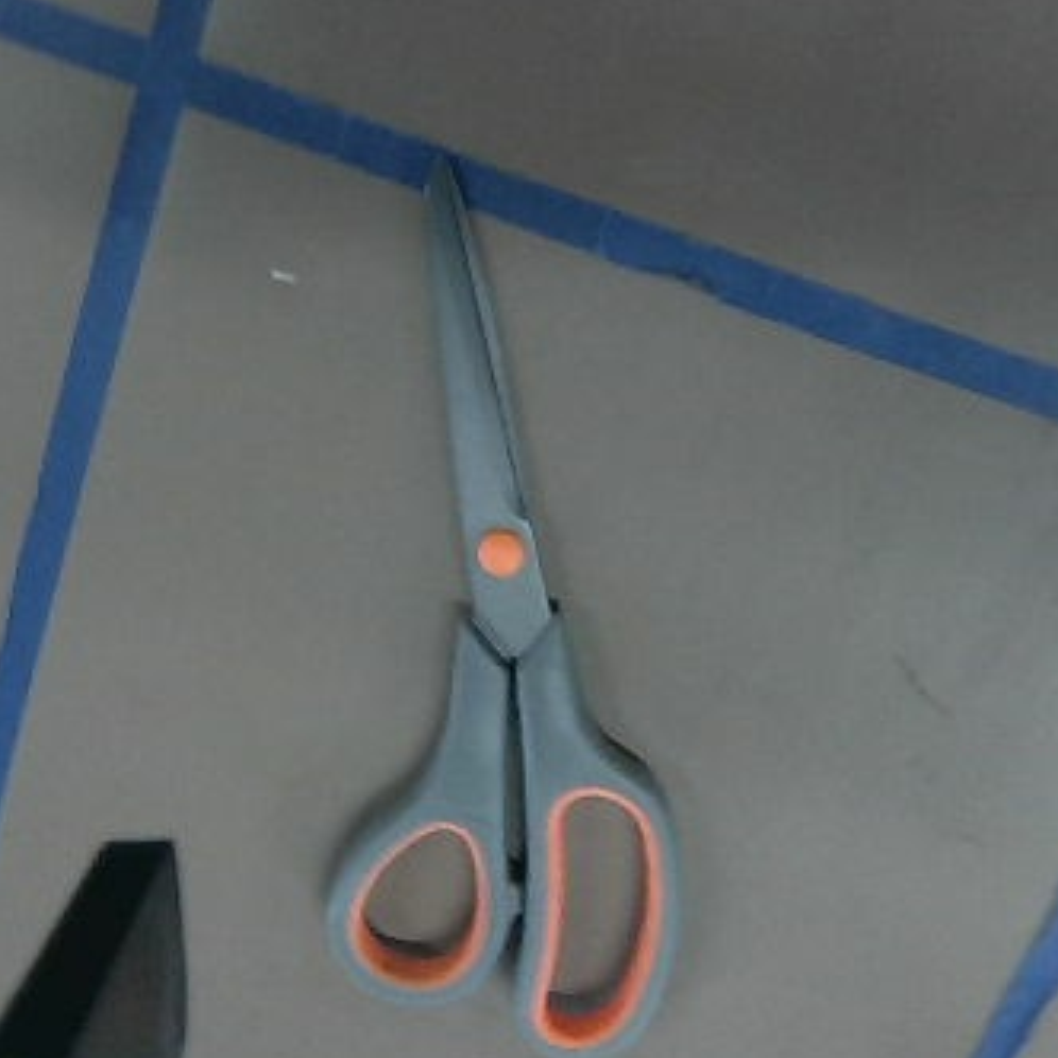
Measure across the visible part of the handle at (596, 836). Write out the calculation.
Actual span ≈ 3.1 cm
Edges: (528, 837), (675, 835)
Span in the image = √((675 − 528)² + (837 − 835)²) = 147 px
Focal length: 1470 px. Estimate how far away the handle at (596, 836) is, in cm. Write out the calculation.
Distance from the camera = focal length × actual span / span in the image = 1470 × 3.1 / 147 = 31.0 cm
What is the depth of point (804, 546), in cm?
29.6
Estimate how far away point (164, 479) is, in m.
0.305
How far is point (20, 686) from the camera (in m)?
0.323
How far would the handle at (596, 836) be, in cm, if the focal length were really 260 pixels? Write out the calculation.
Distance from the camera = focal length × actual span / span in the image = 260 × 3.1 / 147 = 5.5 cm
